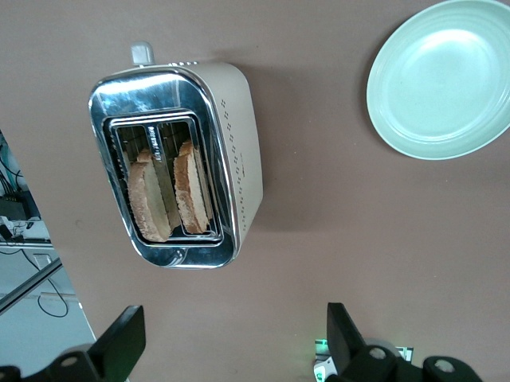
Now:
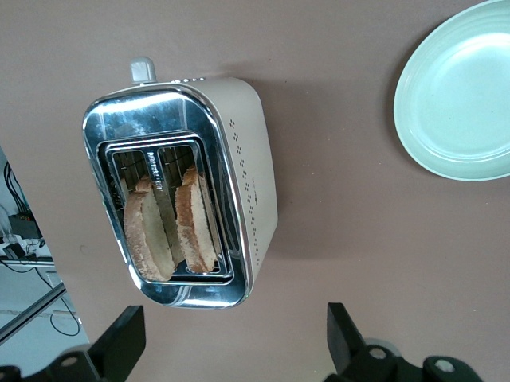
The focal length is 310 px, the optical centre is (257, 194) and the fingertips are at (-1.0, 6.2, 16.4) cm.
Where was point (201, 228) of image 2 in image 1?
[195, 194]
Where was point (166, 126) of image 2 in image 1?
[165, 103]
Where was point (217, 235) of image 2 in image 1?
[209, 202]
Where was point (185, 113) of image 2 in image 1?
[182, 92]
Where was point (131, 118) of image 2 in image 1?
[134, 96]
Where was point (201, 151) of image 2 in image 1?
[196, 126]
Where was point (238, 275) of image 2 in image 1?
[227, 238]
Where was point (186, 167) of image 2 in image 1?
[182, 141]
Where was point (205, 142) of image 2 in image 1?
[199, 118]
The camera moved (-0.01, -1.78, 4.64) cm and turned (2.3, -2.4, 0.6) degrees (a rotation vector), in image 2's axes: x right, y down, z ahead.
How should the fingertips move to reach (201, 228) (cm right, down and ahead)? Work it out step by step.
In image 1: (195, 194)
Lens distortion: small
With the camera's turn undone = (195, 194) rotated by (-2.3, 2.4, -0.6) degrees = (208, 207)
Shift in y = 207 - 228 = -21 px
Pixels from centre = 207 - 194 = 13 px
Depth = (focal length · move down - pixels from centre · move ahead) / shift = (310 · (-1.78) - 13 · 4.64) / (-21) = (-551.8 - 60.32) / (-21) = -612.12 / (-21) = 29.1 cm
Right of the camera = (x - centre x) · depth / focal length = (201 - 257) · 29.1 / 310 = -5.3 cm
Down from the camera = (y - centre y) · depth / focal length = (228 - 194) · 29.1 / 310 = 3.2 cm
From the fingertips = (right, down, depth) - fingertips = (-5.3, 3.2, 29.1) - (-1.0, 6.2, 16.4) = (-4.3, -3.0, 12.7) cm
If I closed now, would that point be between the fingertips? no
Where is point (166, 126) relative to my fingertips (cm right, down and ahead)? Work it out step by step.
In image 1: (165, 103)
Lens distortion: small
With the camera's turn undone = (165, 103) rotated by (-2.3, 2.4, -0.6) degrees = (179, 118)
Shift in x = 179 - 166 = 13 px
Pixels from centre = 179 - 257 = -78 px
Depth = (focal length · move right - pixels from centre · move ahead) / shift = (310 · (-0.01) - (-78) · 4.64) / 13 = (-3.1 - (-361.92)) / 13 = 358.82 / 13 = 27.6 cm
Right of the camera = (x - centre x) · depth / focal length = (166 - 257) · 27.6 / 310 = -8.1 cm
Down from the camera = (y - centre y) · depth / focal length = (126 - 194) · 27.6 / 310 = -6.1 cm
From the fingertips = (right, down, depth) - fingertips = (-8.1, -6.1, 27.6) - (-1.0, 6.2, 16.4) = (-7.1, -12.3, 11.2) cm
If I closed now, would that point be between the fingertips? no
